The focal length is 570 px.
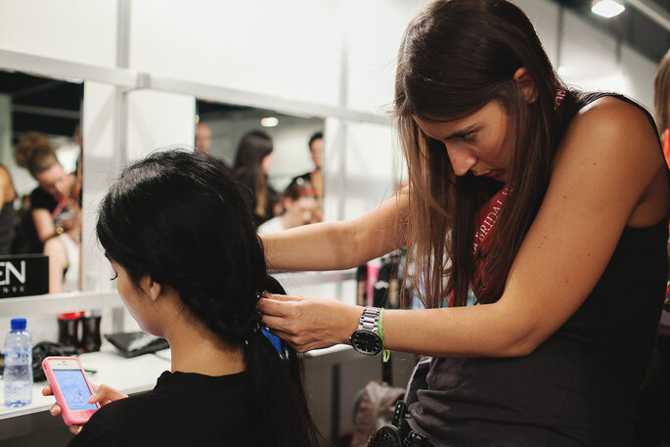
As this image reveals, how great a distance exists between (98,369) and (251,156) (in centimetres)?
111

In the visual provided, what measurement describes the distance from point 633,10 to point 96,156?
4.87 meters

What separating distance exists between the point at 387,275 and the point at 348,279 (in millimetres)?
265

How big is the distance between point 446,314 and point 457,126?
1.15 ft

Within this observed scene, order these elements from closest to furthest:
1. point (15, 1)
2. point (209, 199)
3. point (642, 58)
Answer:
point (209, 199) → point (15, 1) → point (642, 58)

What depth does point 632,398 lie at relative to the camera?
1090 mm

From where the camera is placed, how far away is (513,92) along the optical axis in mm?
1027

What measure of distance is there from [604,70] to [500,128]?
443cm

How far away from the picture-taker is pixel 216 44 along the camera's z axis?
252 centimetres

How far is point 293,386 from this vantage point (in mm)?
1139

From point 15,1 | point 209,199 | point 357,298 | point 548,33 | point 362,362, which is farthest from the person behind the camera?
point 548,33

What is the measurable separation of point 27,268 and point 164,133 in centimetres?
76

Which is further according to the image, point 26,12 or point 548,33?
point 548,33

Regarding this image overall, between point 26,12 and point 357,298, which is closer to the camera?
point 26,12

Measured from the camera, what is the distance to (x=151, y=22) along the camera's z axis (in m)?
2.30

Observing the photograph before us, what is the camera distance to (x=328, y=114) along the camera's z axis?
262cm

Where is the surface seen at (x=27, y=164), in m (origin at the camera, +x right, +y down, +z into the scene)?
(-1.03, -0.20, 1.90)

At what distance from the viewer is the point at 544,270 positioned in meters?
1.00

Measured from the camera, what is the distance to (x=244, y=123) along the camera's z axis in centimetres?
247

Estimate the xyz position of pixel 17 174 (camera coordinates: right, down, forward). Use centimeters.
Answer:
(-106, -16, 189)

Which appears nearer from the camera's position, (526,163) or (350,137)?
(526,163)

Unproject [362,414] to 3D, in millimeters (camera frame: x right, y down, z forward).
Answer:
(115, 803, 2389)

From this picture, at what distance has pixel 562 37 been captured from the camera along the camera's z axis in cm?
445
